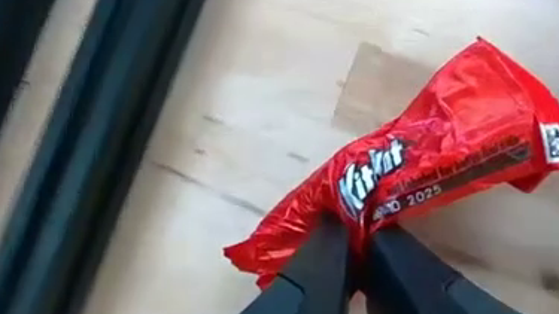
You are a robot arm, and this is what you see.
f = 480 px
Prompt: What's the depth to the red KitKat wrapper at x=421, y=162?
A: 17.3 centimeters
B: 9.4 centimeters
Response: B: 9.4 centimeters

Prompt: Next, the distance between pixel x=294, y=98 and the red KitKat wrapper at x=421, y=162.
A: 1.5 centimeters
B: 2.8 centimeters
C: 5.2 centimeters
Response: C: 5.2 centimeters

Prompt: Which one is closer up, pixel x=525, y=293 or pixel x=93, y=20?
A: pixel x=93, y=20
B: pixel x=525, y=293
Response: B: pixel x=525, y=293

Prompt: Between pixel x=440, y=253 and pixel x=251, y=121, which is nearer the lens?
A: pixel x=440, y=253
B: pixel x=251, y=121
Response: A: pixel x=440, y=253

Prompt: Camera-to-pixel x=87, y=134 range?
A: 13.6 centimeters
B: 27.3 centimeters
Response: A: 13.6 centimeters

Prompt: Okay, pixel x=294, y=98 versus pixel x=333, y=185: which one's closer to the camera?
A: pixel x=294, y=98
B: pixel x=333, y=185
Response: B: pixel x=333, y=185

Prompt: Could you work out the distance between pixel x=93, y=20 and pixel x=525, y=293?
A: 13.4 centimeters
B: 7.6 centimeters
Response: A: 13.4 centimeters

